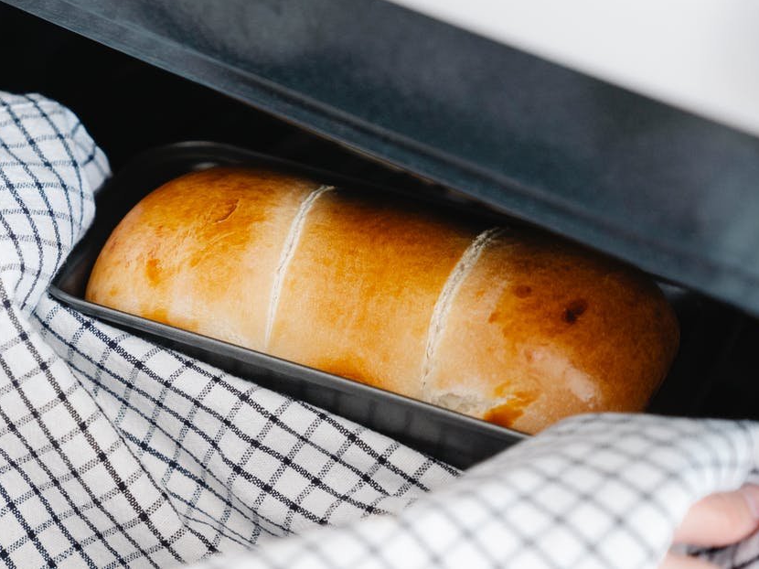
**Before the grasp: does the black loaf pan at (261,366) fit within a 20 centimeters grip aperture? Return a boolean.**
true

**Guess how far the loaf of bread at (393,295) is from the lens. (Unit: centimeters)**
The depth is 54.2 centimeters.

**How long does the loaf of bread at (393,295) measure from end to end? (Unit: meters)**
I'd put the loaf of bread at (393,295) at 0.256 meters.

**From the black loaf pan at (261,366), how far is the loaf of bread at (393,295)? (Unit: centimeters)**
I'd say 6.9 centimeters.

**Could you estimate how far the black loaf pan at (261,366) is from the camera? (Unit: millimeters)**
The black loaf pan at (261,366) sits about 525 millimeters away.

